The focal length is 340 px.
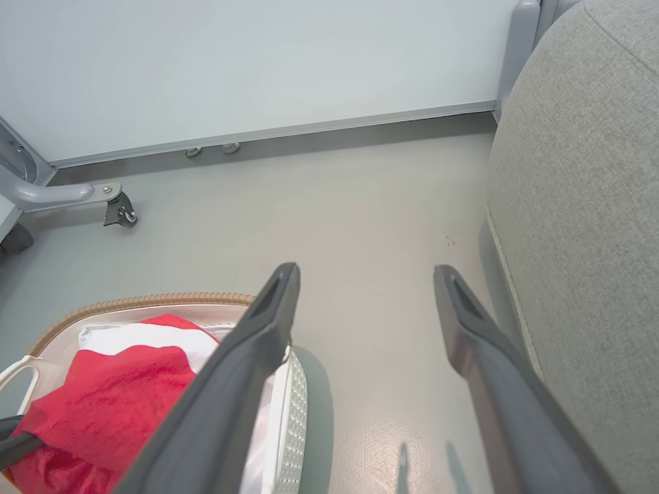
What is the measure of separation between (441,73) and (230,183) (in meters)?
0.450

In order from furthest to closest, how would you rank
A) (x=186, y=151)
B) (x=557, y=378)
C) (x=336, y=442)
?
(x=186, y=151)
(x=336, y=442)
(x=557, y=378)

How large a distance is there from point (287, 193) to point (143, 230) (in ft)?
0.950

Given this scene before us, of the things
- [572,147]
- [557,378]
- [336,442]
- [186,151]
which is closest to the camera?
[572,147]

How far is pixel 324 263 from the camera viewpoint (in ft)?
1.763

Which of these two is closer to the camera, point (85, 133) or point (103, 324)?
point (103, 324)

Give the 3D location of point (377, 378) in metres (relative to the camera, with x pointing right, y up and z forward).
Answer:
(0.060, -0.164, 0.417)

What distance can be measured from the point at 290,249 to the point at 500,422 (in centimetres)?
51.9

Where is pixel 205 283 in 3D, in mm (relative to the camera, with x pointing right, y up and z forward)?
(-200, -60, 564)

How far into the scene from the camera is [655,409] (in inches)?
5.74

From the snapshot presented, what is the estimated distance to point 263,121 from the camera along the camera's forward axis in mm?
640

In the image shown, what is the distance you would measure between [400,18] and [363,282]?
15.63 inches

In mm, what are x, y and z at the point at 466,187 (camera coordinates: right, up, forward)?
(239, 104, 571)

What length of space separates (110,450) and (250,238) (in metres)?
0.389

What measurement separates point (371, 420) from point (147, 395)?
23.9cm

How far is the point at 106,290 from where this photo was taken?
60.2 cm

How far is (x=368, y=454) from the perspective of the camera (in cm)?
37.2

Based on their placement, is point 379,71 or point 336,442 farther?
point 379,71

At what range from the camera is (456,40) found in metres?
0.504

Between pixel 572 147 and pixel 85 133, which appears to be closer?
pixel 572 147

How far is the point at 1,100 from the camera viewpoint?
2.065ft

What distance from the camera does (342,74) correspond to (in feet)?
1.837

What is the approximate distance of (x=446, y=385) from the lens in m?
0.394
